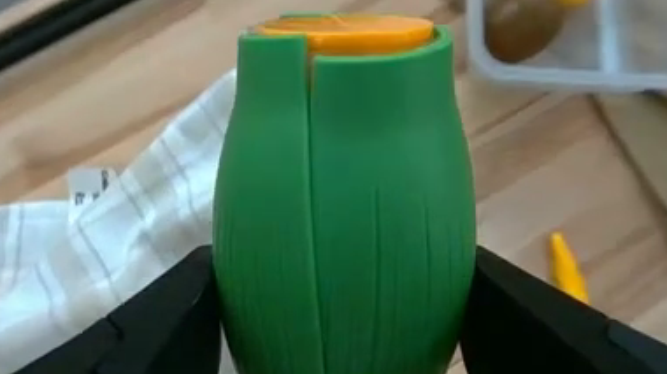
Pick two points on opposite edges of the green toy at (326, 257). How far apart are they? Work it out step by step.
Physical span ≈ 4.2 cm
Endpoints: (214, 262), (474, 251)
Span in pixels = √((474 − 214)² + (262 − 251)²) = 260 px
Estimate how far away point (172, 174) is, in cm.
39.5
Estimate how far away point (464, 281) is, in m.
0.09
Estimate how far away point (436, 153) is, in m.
0.09
